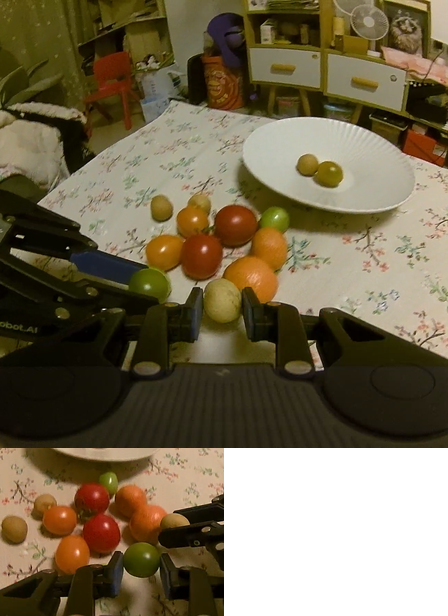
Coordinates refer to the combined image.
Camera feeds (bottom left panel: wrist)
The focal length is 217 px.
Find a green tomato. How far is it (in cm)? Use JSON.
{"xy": [142, 560], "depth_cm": 14.7}
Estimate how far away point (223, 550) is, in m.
0.125
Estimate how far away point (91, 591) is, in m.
0.080
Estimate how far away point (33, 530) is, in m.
0.208
